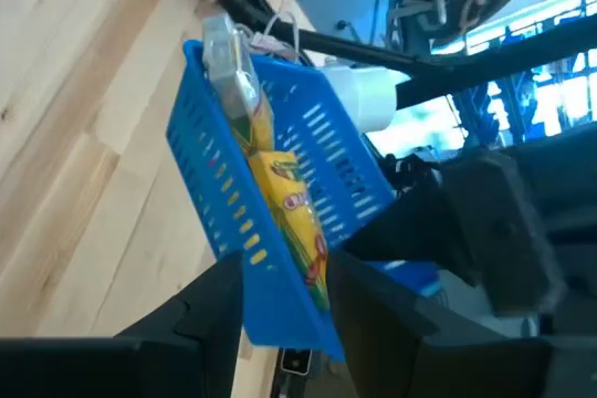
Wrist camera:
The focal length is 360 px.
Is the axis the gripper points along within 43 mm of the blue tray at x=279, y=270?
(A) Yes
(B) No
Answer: A
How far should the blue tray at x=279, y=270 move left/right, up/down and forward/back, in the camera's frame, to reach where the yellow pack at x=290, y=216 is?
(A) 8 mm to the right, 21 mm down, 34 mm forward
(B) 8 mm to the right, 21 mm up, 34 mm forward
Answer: B
